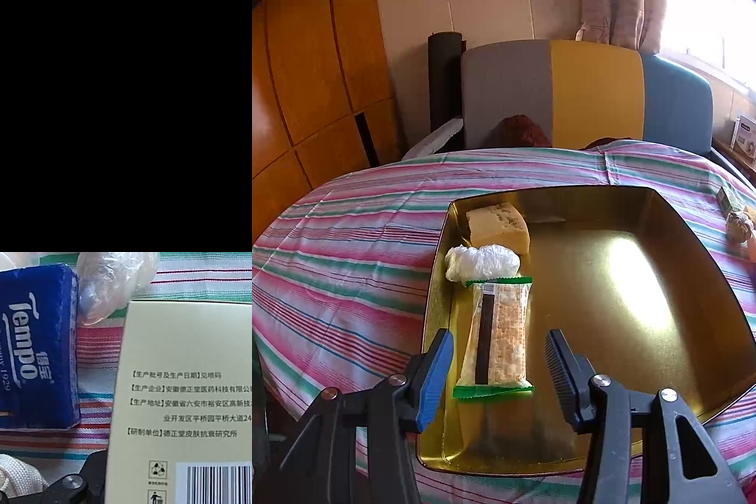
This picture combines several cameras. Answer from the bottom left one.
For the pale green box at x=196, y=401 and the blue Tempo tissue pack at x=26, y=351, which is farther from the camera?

The blue Tempo tissue pack is further.

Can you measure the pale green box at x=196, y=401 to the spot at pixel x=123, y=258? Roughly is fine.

Approximately 8 cm.

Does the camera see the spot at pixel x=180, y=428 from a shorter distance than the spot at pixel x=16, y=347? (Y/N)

Y

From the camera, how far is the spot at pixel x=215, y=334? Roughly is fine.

Depth: 9 cm.

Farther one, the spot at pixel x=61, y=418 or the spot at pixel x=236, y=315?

The spot at pixel x=61, y=418 is further away.

